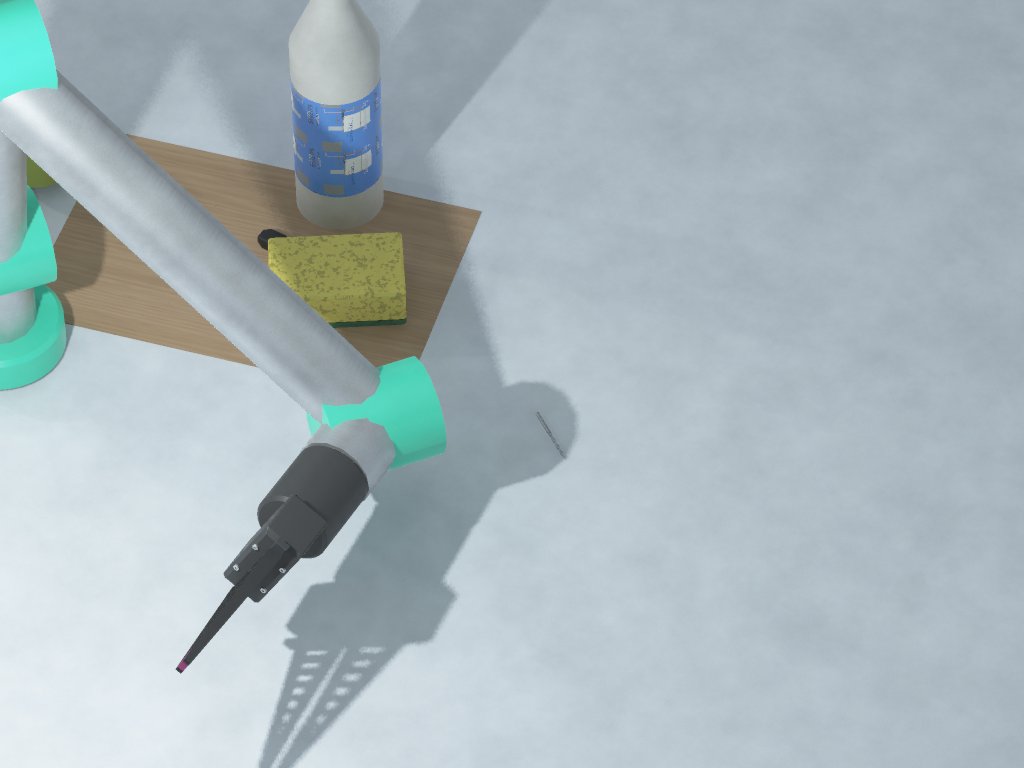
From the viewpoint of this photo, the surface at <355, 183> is 332 centimetres away.
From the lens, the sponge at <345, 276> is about 327 centimetres away.
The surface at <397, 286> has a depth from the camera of 326 centimetres.
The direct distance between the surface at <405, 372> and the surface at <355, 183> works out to 31 centimetres.
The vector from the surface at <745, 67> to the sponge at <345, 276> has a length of 46 centimetres.
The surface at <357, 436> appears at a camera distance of 303 centimetres.
